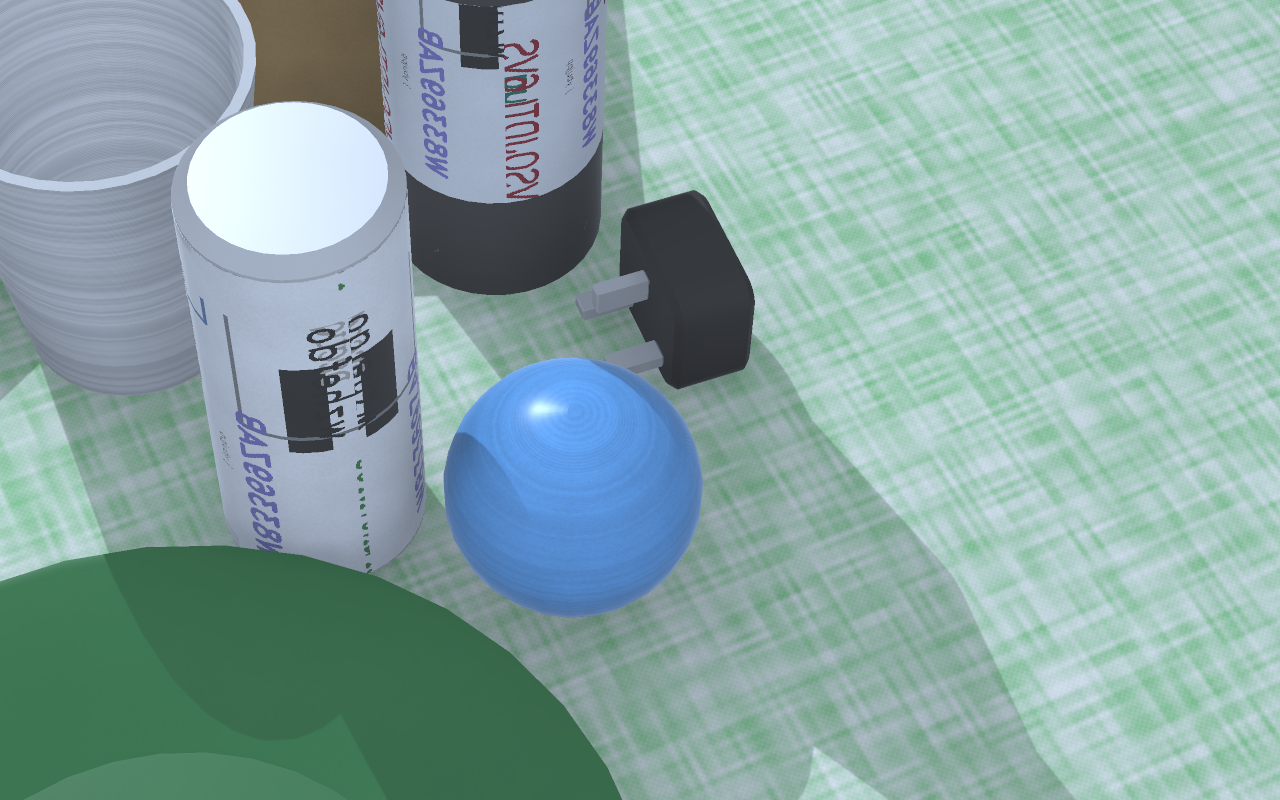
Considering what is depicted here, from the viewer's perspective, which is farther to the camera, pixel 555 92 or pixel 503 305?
pixel 503 305

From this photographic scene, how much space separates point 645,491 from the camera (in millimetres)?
657

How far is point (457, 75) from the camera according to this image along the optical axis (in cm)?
68.9

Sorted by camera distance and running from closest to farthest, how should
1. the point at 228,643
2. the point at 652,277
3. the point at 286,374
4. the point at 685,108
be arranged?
the point at 286,374 → the point at 228,643 → the point at 652,277 → the point at 685,108

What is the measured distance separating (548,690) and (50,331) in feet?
0.553

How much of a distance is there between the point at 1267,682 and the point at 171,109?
326mm

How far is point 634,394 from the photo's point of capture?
66.7 centimetres

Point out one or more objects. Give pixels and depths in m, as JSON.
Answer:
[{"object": "can", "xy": [305, 330], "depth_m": 0.612}, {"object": "cup", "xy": [100, 124], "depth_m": 0.737}]

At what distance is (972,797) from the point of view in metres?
0.672

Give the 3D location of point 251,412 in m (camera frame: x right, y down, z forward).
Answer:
(-0.092, 0.003, 0.641)

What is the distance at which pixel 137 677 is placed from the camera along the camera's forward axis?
67.3 centimetres

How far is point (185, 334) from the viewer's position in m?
0.720

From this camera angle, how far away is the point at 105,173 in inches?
29.51

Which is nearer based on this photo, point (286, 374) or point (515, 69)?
point (286, 374)

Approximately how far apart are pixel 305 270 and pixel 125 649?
0.430 ft

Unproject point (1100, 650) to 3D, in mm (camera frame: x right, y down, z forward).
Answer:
(119, 65, 698)

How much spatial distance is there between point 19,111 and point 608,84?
18.0cm

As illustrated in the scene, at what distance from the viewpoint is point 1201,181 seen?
79.3cm
